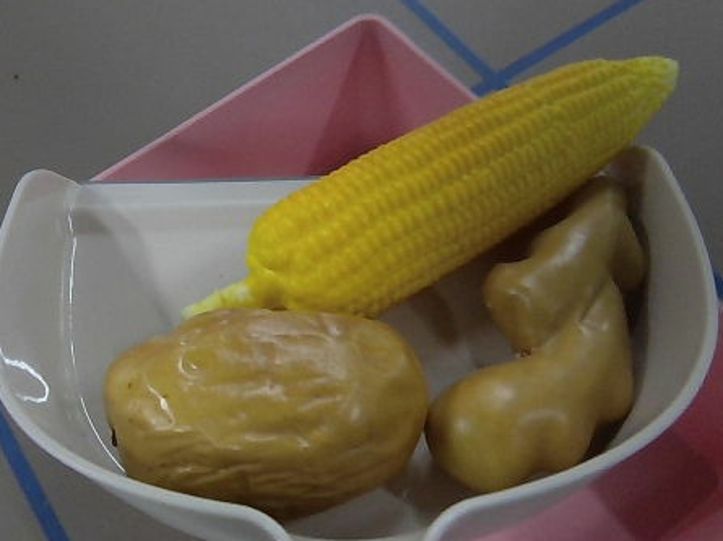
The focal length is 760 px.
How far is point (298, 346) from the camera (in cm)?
18.6
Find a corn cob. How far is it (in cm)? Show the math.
Position in the image: (372, 231)
Edges: (401, 136), (469, 258)
Apparent span = sqrt((469 - 401)^2 + (258 - 136)^2) = 140 px
Actual span ≈ 4.1 cm
Depth = focal length * actual span / apparent span = 760 * 4.1 / 140 = 22.3 cm
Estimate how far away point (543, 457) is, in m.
0.190
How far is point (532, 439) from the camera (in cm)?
18.9
